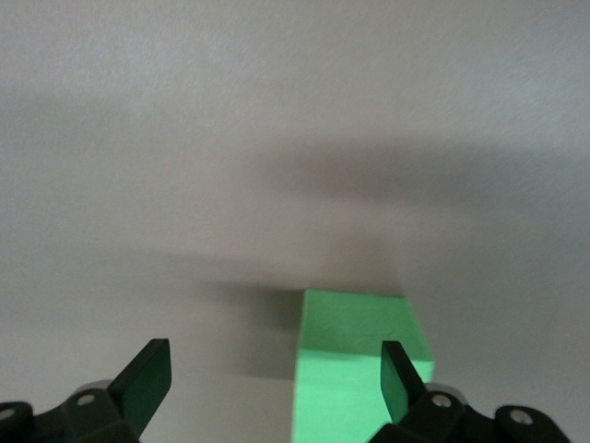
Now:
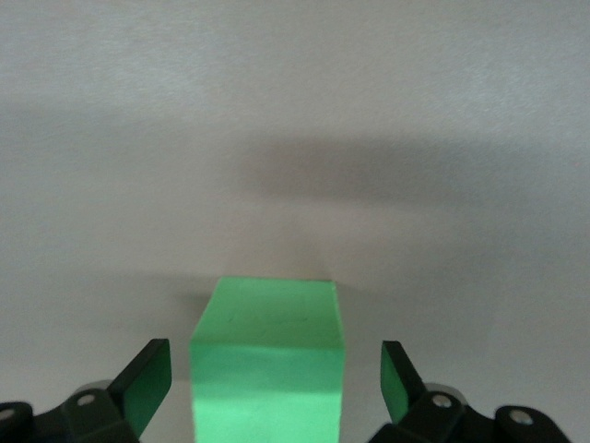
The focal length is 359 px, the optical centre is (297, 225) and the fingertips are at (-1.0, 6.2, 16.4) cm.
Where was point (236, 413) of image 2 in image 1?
[331, 411]
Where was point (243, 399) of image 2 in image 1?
[339, 399]
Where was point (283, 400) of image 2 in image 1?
[372, 401]
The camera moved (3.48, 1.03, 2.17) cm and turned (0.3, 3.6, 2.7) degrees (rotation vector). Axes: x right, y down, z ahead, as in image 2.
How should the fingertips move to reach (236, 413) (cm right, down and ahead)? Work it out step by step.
Match in image 1: (331, 411)
Lens distortion: small
Corrected for the turn = (331, 411) rotated by (-0.3, -3.6, -2.7) degrees = (317, 411)
Shift in x = 317 - 236 = 81 px
Pixels from centre = 317 - 297 = 20 px
Depth = (focal length × move right - pixels from centre × move ahead) / shift = (359 × 3.48 - 20 × 2.17) / 81 = (1249.32 - 43.4) / 81 = 1205.92 / 81 = 14.9 cm
Right of the camera = (x - centre x) × depth / focal length = (236 - 297) × 14.9 / 359 = -2.5 cm
Down from the camera = (y - centre y) × depth / focal length = (413 - 225) × 14.9 / 359 = 7.8 cm
From the fingertips = (right, down, depth) - fingertips = (-2.5, 7.8, 14.9) - (-1.0, 6.2, 16.4) = (-1.5, 1.6, -1.5) cm
Between the fingers? maybe
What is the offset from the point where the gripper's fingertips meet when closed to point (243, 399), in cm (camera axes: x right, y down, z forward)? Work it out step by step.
Match in image 1: (339, 399)
Lens distortion: small
Corrected for the turn = (339, 399) rotated by (-0.3, -3.6, -2.7) degrees = (325, 399)
Shift in x = 325 - 243 = 82 px
Pixels from centre = 325 - 297 = 28 px
Depth = (focal length × move right - pixels from centre × move ahead) / shift = (359 × 3.48 - 28 × 2.17) / 82 = (1249.32 - 60.76) / 82 = 1188.56 / 82 = 14.5 cm
Right of the camera = (x - centre x) × depth / focal length = (243 - 297) × 14.5 / 359 = -2.2 cm
Down from the camera = (y - centre y) × depth / focal length = (399 - 225) × 14.5 / 359 = 7.0 cm
From the fingertips = (right, down, depth) - fingertips = (-2.2, 7.0, 14.5) - (-1.0, 6.2, 16.4) = (-1.2, 0.8, -1.9) cm
Between the fingers? yes
